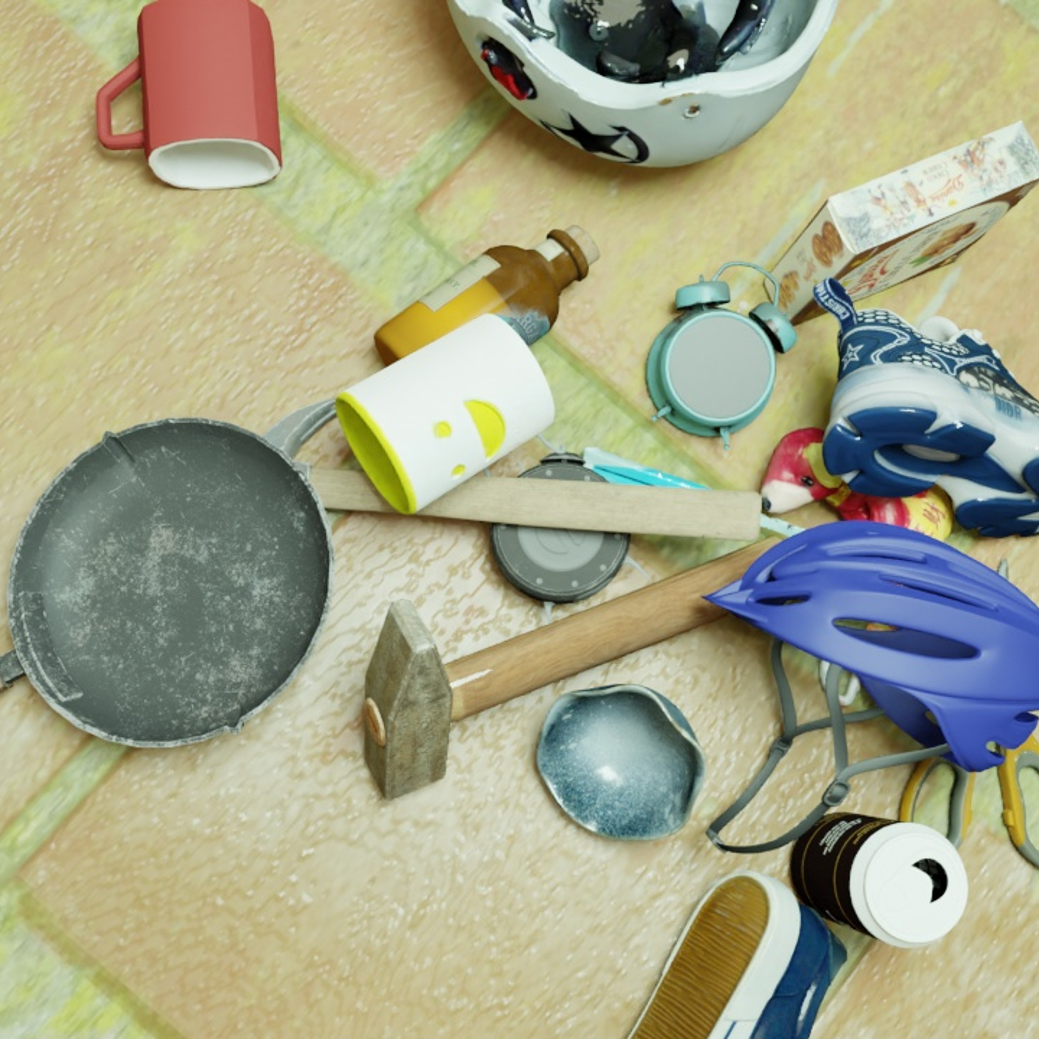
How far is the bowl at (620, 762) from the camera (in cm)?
83.7
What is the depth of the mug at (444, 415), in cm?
79.3
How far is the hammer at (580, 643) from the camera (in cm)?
82.9
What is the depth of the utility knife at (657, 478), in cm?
88.1
